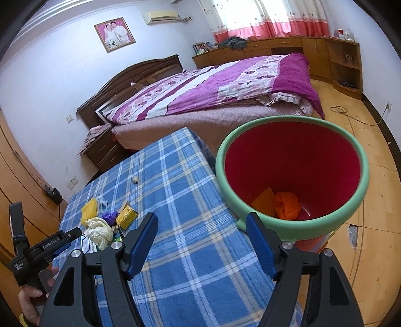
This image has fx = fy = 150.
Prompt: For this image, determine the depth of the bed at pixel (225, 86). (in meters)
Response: It's roughly 0.691 m from the lens.

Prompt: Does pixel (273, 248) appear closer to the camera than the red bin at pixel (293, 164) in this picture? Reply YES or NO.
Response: YES.

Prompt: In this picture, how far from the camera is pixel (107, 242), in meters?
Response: 0.223 m, roughly.

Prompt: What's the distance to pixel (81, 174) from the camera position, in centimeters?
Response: Maybe 159.5 cm.

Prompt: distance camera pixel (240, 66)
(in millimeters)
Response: I'd say 1230 mm.

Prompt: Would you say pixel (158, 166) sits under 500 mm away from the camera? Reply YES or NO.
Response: YES.

